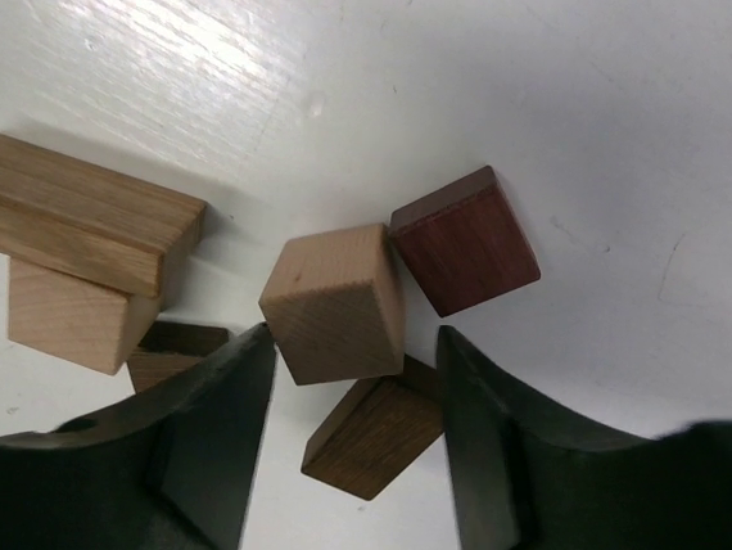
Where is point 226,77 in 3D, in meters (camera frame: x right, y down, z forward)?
(-0.034, -0.047, 0.121)

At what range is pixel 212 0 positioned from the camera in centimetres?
11.2

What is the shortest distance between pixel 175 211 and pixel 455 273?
7.4cm

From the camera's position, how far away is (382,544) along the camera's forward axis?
0.749 ft

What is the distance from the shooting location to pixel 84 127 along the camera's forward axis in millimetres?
132

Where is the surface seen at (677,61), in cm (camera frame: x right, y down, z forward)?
(6.9, -4.7, 11.0)

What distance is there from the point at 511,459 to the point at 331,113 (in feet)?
0.29

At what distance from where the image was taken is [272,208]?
0.459ft

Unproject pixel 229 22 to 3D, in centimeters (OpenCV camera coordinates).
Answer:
(-3.1, -5.7, 11.4)

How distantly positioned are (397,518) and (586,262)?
0.461 feet

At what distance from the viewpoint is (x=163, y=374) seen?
0.16m

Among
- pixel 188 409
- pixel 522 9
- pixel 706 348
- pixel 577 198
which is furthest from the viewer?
pixel 706 348

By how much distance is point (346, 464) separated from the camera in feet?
0.58

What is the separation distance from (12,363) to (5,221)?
94 millimetres

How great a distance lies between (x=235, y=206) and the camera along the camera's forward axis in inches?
5.53

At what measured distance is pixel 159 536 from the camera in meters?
0.07

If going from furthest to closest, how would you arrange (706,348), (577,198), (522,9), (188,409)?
1. (706,348)
2. (577,198)
3. (522,9)
4. (188,409)

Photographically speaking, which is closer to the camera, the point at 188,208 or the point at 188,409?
the point at 188,409

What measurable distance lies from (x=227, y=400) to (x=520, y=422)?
0.196ft

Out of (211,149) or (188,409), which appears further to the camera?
(211,149)

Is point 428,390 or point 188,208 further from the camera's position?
point 428,390

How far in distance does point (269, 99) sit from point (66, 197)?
0.06 metres

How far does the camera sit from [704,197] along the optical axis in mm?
126
